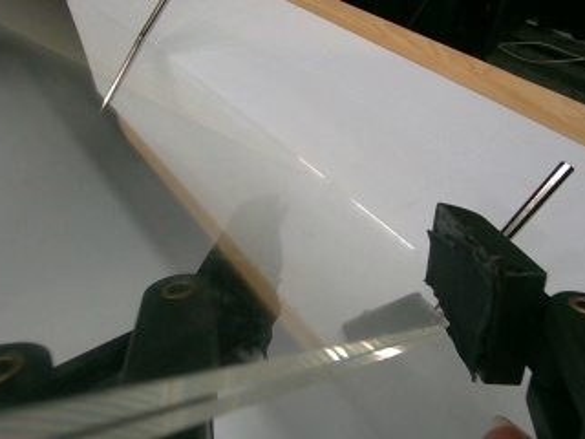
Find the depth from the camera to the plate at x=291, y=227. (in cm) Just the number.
20.4
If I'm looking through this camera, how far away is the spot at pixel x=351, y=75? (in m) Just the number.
0.306
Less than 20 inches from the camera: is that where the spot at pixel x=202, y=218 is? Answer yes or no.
yes
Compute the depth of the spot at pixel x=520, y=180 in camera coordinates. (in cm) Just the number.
22.4
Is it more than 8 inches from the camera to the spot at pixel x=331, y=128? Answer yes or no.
yes
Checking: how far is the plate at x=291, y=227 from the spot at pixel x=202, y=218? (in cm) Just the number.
4.7
